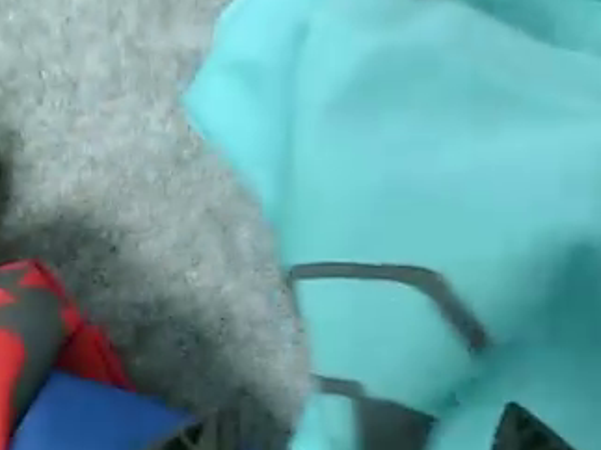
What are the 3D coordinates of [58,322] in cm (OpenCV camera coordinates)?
(-5.9, 2.4, 20.4)

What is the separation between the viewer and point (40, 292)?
0.683 feet

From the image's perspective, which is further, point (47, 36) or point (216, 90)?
point (47, 36)

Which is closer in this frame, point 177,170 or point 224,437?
point 224,437

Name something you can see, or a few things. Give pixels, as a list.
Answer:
- teal shirt [570, 196]

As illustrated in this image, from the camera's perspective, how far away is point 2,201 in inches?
10.00

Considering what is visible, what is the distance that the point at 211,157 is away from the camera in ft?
0.799

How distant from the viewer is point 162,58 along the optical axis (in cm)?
24.8

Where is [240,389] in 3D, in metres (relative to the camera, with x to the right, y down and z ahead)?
(-0.017, 0.047, 0.238)

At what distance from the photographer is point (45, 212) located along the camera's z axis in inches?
9.90

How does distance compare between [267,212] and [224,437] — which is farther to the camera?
[267,212]

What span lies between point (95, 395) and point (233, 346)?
2.01 inches

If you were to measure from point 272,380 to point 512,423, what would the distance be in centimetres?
12.2

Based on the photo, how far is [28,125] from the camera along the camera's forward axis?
254 millimetres

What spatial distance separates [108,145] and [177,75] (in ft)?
0.095

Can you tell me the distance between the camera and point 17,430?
0.587 feet

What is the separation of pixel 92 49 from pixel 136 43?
0.014m

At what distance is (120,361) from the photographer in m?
0.242
